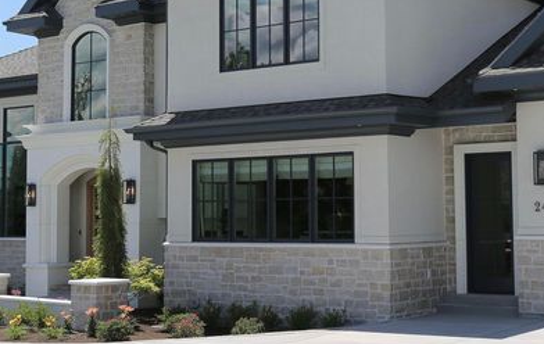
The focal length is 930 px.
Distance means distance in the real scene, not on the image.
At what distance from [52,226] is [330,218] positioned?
8815 millimetres

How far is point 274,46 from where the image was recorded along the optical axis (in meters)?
16.6

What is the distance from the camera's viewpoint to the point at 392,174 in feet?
48.9

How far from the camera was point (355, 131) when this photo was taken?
14974mm

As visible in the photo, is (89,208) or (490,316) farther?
(89,208)

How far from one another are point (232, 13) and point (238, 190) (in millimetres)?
3223

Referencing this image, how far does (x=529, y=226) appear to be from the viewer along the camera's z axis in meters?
14.4

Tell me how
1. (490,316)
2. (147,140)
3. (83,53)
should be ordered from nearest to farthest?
(490,316) → (147,140) → (83,53)

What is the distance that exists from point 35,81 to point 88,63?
10.1 feet

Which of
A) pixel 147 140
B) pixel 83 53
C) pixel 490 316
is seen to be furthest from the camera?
pixel 83 53

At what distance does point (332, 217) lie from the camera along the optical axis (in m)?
15.5

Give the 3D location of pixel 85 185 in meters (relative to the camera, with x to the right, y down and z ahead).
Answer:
(-4.43, 0.32, 22.75)

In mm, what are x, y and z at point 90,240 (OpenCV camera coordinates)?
(-4303, 1644, 22750)

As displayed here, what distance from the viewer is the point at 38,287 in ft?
71.9

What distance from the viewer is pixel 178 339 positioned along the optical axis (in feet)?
46.9

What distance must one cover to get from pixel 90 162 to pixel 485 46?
9.09 metres

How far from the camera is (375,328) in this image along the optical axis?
14.0 m

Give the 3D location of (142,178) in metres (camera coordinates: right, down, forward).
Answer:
(-2.69, 0.13, 19.78)

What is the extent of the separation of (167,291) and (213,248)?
1.44m

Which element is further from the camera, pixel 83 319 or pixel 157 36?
pixel 157 36

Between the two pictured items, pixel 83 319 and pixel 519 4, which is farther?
pixel 519 4

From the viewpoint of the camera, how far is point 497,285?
50.7ft

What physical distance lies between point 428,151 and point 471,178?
0.87m
